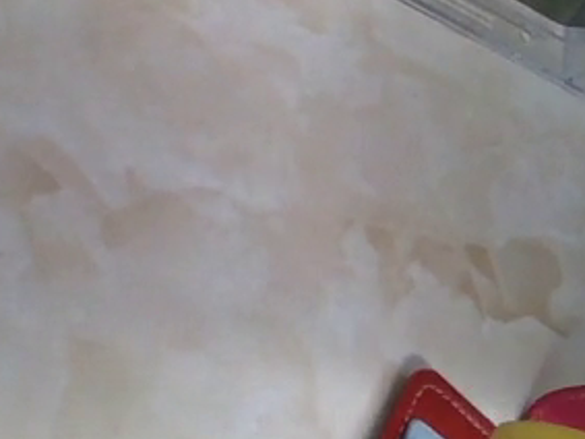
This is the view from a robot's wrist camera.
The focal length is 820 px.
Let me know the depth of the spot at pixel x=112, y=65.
18.4cm

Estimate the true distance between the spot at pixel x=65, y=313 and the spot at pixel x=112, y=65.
5.8cm

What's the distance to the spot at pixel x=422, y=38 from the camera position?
24.7cm

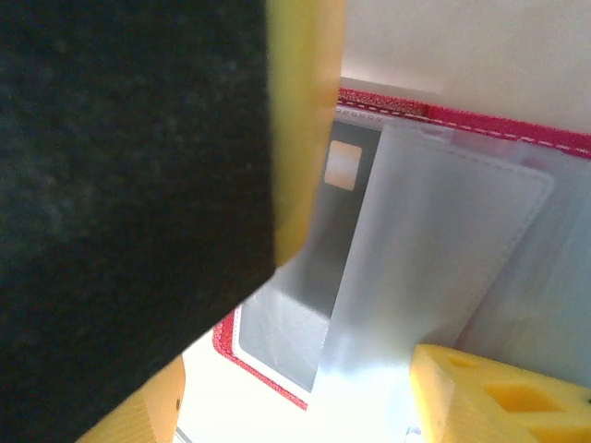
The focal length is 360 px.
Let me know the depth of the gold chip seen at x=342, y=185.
9.5cm

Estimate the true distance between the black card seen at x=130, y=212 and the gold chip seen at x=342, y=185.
7.2cm

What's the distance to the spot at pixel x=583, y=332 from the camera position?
7.3cm

